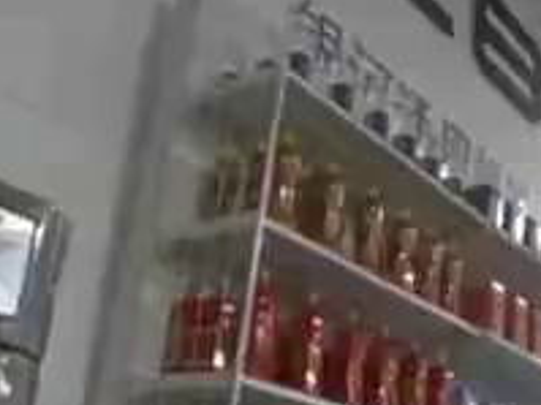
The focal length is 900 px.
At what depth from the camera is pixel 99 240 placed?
1.96 m

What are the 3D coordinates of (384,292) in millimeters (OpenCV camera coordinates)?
(268, 209, 2073)

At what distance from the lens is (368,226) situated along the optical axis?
2.14m

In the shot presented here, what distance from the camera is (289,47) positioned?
185.4 cm

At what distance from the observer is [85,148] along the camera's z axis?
196.3 centimetres

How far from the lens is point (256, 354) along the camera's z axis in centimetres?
183.8

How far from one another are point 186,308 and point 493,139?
180.4cm

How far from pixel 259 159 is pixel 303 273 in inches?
10.52

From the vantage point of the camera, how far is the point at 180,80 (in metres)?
2.08

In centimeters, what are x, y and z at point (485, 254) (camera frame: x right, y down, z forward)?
(62.9, 15.0, 257.2)

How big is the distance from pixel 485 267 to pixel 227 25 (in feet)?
3.54

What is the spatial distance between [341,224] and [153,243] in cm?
41.7

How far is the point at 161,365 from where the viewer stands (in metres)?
1.91

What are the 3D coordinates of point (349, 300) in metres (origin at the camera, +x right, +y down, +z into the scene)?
(0.190, 0.232, 2.114)

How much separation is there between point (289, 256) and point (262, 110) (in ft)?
1.02

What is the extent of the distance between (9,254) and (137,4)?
1435 millimetres

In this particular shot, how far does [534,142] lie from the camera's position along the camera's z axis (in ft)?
11.88

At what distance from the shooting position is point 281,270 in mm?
1946
